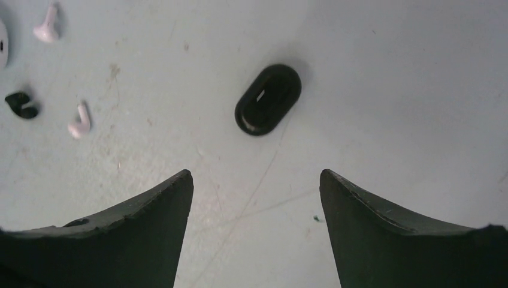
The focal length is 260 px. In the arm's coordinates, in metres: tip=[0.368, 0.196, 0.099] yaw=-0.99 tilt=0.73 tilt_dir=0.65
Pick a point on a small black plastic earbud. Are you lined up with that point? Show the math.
Small black plastic earbud: pixel (18, 98)
Spot straight below the gripper: (262, 147)
Error right in the picture ≈ -0.224 m
Error up in the picture ≈ 0.047 m
Picture right, in the arm's axes = (cos(yaw), sin(yaw)) = (cos(-0.99), sin(-0.99)) = (0.549, -0.836)
Picture up, in the arm's axes = (-sin(yaw), cos(yaw)) = (0.836, 0.549)
Move = error right * picture right + error up * picture up = -0.224 * (0.549, -0.836) + 0.047 * (0.836, 0.549) = (-0.084, 0.213) m
Target = tip + move = (0.368, 0.196) + (-0.084, 0.213) = (0.284, 0.409) m
Distance to move = sqrt((-0.084)^2 + 0.213^2) = 0.229 m
Lined up (within 0.02 m)? 0.229 >= 0.02, so no
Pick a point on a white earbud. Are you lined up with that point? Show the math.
White earbud: pixel (78, 128)
Spot straight below the gripper: (262, 147)
Error right in the picture ≈ -0.170 m
Error up in the picture ≈ 0.020 m
Picture right, in the arm's axes = (cos(yaw), sin(yaw)) = (cos(-0.99), sin(-0.99)) = (0.549, -0.836)
Picture up, in the arm's axes = (-sin(yaw), cos(yaw)) = (0.836, 0.549)
Move = error right * picture right + error up * picture up = -0.170 * (0.549, -0.836) + 0.020 * (0.836, 0.549) = (-0.077, 0.153) m
Target = tip + move = (0.368, 0.196) + (-0.077, 0.153) = (0.291, 0.349) m
Distance to move = sqrt((-0.077)^2 + 0.153^2) = 0.171 m
Lined up (within 0.02 m)? 0.171 >= 0.02, so no
